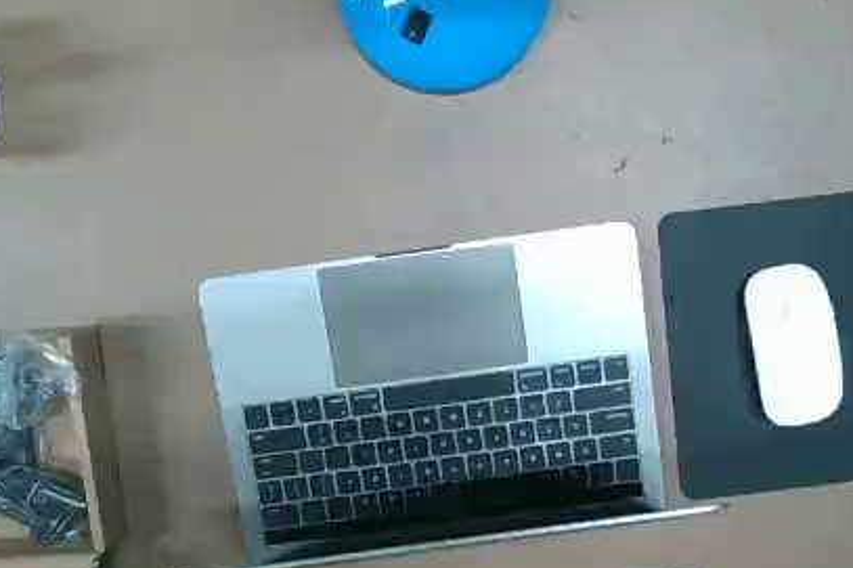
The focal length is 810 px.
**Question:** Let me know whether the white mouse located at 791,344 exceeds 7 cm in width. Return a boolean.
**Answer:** False

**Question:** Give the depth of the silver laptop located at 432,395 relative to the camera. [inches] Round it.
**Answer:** 23 in

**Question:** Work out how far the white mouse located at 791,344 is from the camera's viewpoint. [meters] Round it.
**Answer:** 0.55 m

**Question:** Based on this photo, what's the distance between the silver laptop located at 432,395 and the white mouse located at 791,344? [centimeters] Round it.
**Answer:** 25 cm

